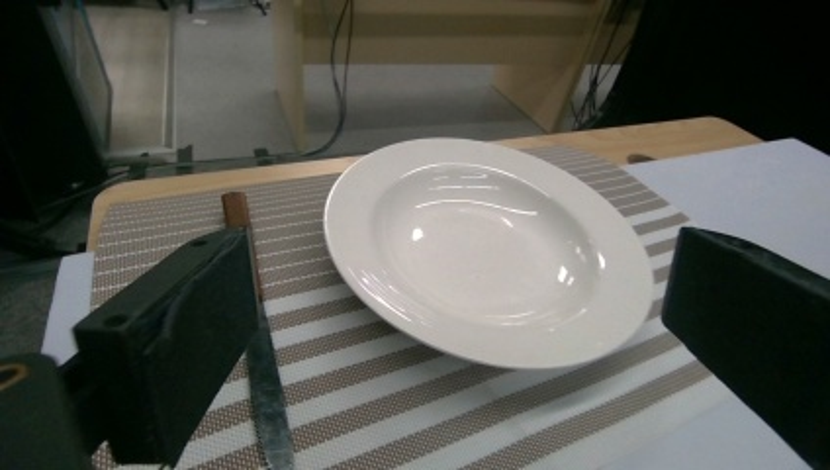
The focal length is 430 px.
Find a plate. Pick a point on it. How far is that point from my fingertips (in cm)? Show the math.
Where the fingertips would meet: pixel (453, 259), depth ≈ 11.2 cm
Plate: pixel (486, 245), depth ≈ 31.0 cm
Ahead = object depth - fingertip depth = 31.0 - 11.2 = 19.8 cm
Right of the fingertips ≈ 4.3 cm
Down from the fingertips ≈ 0.2 cm
Distance = sqrt(ahead^2 + right^2 + down^2) = sqrt(19.8^2 + 4.3^2 + 0.2^2) = 20.3 cm
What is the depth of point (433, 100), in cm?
201.8
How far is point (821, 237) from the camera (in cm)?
39.3
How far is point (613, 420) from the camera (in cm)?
22.7
